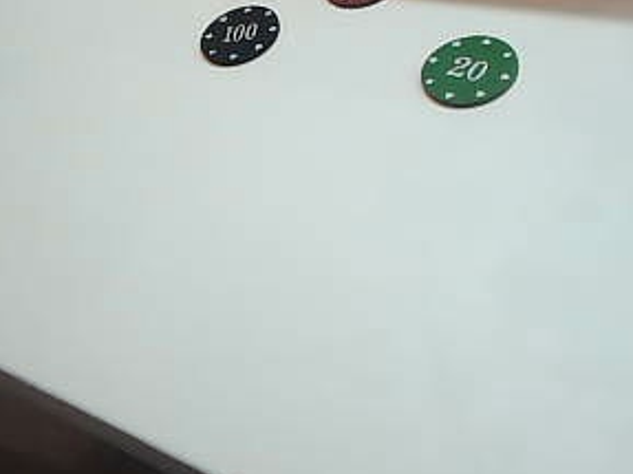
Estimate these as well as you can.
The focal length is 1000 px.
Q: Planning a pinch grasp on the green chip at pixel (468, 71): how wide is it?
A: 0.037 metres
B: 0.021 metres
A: A
